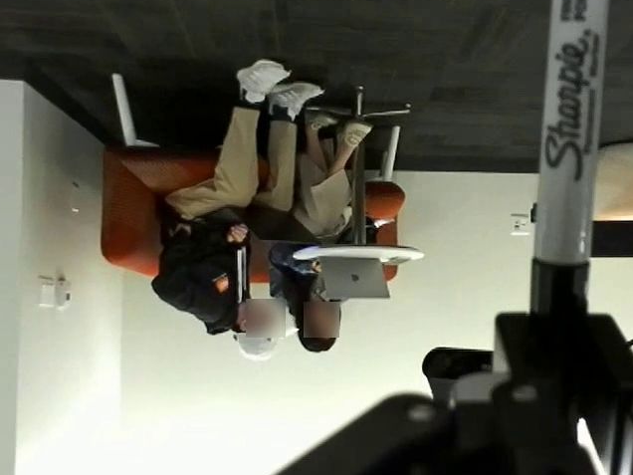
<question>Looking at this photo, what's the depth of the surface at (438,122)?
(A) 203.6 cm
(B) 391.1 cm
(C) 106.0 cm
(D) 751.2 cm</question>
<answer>(B)</answer>
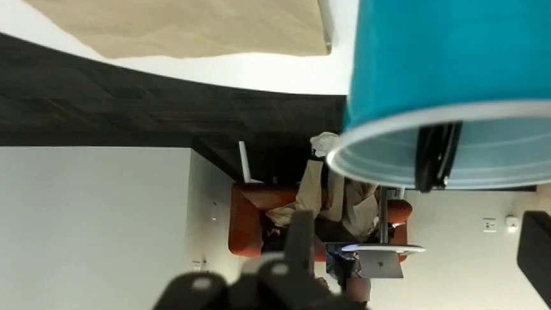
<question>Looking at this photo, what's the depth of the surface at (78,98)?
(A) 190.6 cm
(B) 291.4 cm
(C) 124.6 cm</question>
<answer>(B)</answer>
